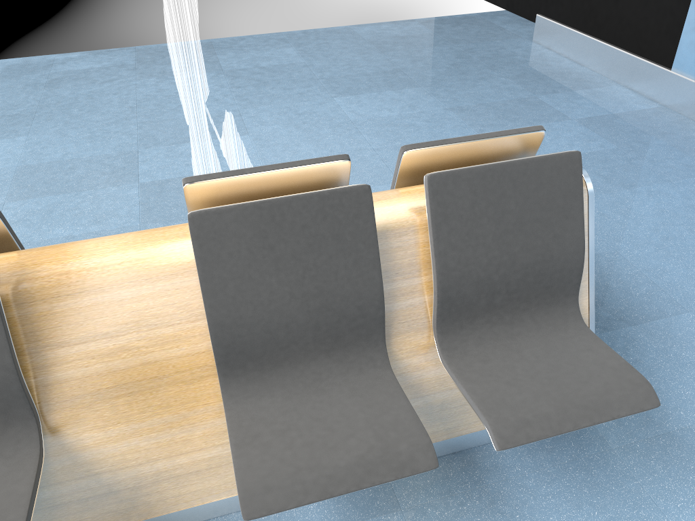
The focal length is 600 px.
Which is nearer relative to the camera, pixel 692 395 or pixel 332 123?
pixel 692 395

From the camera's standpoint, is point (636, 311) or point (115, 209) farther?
point (115, 209)

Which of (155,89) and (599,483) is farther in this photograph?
(155,89)

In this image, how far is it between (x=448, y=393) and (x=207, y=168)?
1450 mm

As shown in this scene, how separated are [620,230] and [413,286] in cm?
174

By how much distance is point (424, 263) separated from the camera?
1.79 m

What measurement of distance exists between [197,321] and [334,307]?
38 cm

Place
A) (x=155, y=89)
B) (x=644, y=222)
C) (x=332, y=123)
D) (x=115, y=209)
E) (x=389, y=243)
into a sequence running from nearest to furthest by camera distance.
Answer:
(x=389, y=243) → (x=644, y=222) → (x=115, y=209) → (x=332, y=123) → (x=155, y=89)

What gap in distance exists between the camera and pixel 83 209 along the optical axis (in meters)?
3.35

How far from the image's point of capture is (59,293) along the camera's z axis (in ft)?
5.06

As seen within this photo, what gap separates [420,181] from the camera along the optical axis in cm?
196

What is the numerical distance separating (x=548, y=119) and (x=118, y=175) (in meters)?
2.91

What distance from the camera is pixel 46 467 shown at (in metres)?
1.64

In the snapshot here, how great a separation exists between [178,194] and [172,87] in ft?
6.23

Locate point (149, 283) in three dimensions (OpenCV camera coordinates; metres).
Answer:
(-0.52, 0.06, 1.60)

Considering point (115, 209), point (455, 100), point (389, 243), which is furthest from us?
point (455, 100)

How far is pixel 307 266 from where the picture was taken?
1626mm

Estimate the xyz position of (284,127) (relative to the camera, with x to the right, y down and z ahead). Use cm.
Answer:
(-44, -94, 424)

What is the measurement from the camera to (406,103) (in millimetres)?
4560

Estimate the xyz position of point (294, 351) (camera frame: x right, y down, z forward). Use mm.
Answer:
(-151, 258, 1703)

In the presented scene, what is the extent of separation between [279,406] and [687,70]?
3992 millimetres

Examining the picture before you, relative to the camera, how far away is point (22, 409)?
1.54 metres

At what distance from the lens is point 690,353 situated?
7.65ft
